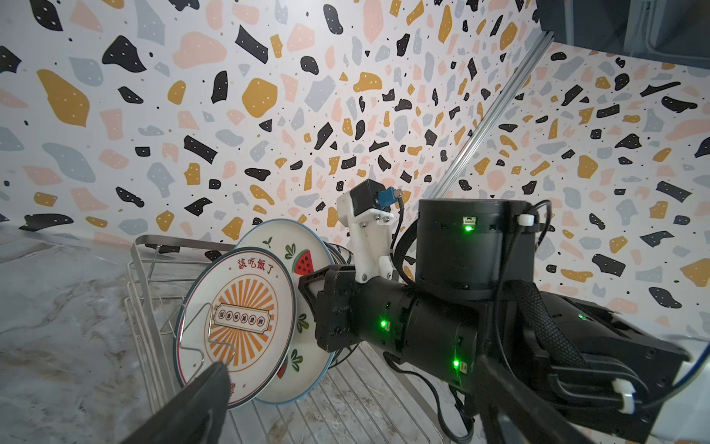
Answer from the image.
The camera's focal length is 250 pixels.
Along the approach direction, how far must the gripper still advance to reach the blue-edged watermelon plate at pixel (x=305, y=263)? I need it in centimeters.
around 20.6cm

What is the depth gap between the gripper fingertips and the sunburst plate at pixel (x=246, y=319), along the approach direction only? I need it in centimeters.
around 18.2cm

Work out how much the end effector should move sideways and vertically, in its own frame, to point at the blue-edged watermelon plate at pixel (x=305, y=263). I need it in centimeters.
5.4cm to the left; 8.5cm down

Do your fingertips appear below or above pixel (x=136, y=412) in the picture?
above

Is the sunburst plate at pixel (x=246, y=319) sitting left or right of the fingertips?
left

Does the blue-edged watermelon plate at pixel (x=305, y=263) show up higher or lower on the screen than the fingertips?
higher

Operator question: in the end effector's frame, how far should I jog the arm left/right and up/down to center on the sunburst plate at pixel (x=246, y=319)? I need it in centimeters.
13.2cm to the left; 14.8cm down

